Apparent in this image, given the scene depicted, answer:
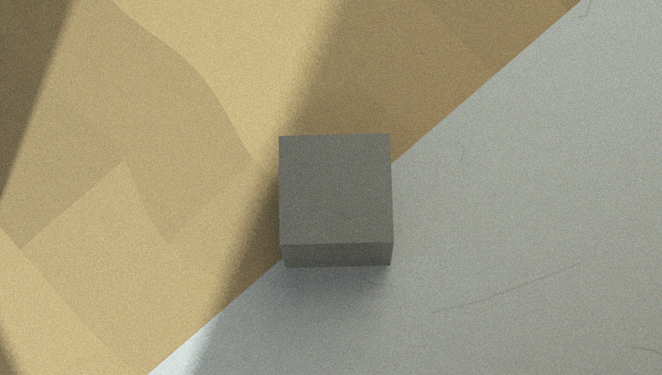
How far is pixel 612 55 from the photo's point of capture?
0.467m

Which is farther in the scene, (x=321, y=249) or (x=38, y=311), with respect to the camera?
(x=38, y=311)

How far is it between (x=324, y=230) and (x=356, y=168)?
0.025 metres

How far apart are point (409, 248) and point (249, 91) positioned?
9.0cm

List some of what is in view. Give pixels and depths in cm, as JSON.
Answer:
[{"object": "block", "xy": [336, 200], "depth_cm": 41.1}]

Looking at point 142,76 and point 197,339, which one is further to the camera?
point 142,76

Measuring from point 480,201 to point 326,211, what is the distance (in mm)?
73

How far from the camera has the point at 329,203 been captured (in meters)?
0.411

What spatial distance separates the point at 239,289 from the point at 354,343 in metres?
0.049

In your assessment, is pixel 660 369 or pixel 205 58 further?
pixel 205 58

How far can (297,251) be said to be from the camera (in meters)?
0.417

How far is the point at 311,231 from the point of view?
408 mm

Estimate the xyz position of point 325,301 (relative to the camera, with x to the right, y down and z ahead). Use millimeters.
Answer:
(-2, 44, 442)

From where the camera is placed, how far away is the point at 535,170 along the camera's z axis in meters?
0.455

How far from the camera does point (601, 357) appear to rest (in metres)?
0.434

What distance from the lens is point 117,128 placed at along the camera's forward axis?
0.462 metres

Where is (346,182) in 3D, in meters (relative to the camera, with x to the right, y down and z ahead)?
(0.005, -0.002, 0.413)

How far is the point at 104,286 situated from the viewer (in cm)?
44.5
